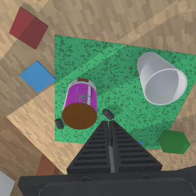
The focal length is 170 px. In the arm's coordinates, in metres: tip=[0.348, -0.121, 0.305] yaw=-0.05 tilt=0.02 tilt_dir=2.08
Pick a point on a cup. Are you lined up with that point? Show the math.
Cup: at (161, 82)
Going straight down, the gripper lands at: (99, 38)
Gap right in the image ≈ 0.133 m
Gap up in the image ≈ -0.082 m
Image right, in the arm's axes = (cos(yaw), sin(yaw)) = (cos(-0.05), sin(-0.05)) = (0.999, -0.050)
Image up, in the arm's axes = (-sin(yaw), cos(yaw)) = (0.050, 0.999)
Move = gap right × image right + gap up × image up = 0.133 × (0.999, -0.050) + (-0.082) × (0.050, 0.999) = (0.129, -0.089) m
Target = tip + move = (0.348, -0.121) + (0.129, -0.089) = (0.477, -0.210) m
Length of the move = √(0.129² + (-0.089)²) = 0.157 m
Lined up (within 0.02 m)? 0.157 ≥ 0.02, so no
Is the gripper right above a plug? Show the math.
Plug: at (108, 114)
Going straight down, the gripper lands at: (99, 38)
Gap right in the image ≈ 0.021 m
Gap up in the image ≈ -0.202 m
Image right, in the arm's axes = (cos(yaw), sin(yaw)) = (cos(-0.05), sin(-0.05)) = (0.999, -0.050)
Image up, in the arm's axes = (-sin(yaw), cos(yaw)) = (0.050, 0.999)
Move = gap right × image right + gap up × image up = 0.021 × (0.999, -0.050) + (-0.202) × (0.050, 0.999) = (0.011, -0.203) m
Target = tip + move = (0.348, -0.121) + (0.011, -0.203) = (0.359, -0.324) m
Length of the move = √(0.011² + (-0.203)²) = 0.203 m
Lined up (within 0.02 m)? 0.203 ≥ 0.02, so no
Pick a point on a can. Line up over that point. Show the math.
Can: at (80, 104)
Going straight down, the gripper lands at: (99, 38)
Gap right in the image ≈ -0.042 m
Gap up in the image ≈ -0.097 m
Image right, in the arm's axes = (cos(yaw), sin(yaw)) = (cos(-0.05), sin(-0.05)) = (0.999, -0.050)
Image up, in the arm's axes = (-sin(yaw), cos(yaw)) = (0.050, 0.999)
Move = gap right × image right + gap up × image up = -0.042 × (0.999, -0.050) + (-0.097) × (0.050, 0.999) = (-0.047, -0.095) m
Target = tip + move = (0.348, -0.121) + (-0.047, -0.095) = (0.301, -0.216) m
Length of the move = √((-0.047)² + (-0.095)²) = 0.106 m
Lined up before moving (within 0.02 m)? 0.106 ≥ 0.02, so no
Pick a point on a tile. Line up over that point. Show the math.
Tile: at (28, 28)
Going straight down, the gripper lands at: (99, 38)
Gap right in the image ≈ -0.146 m
Gap up in the image ≈ 0.023 m
Image right, in the arm's axes = (cos(yaw), sin(yaw)) = (cos(-0.05), sin(-0.05)) = (0.999, -0.050)
Image up, in the arm's axes = (-sin(yaw), cos(yaw)) = (0.050, 0.999)
Move = gap right × image right + gap up × image up = -0.146 × (0.999, -0.050) + 0.023 × (0.050, 0.999) = (-0.145, 0.030) m
Target = tip + move = (0.348, -0.121) + (-0.145, 0.030) = (0.203, -0.091) m
Length of the move = √((-0.145)² + 0.030²) = 0.148 m
Lined up before moving (within 0.02 m)? 0.148 ≥ 0.02, so no
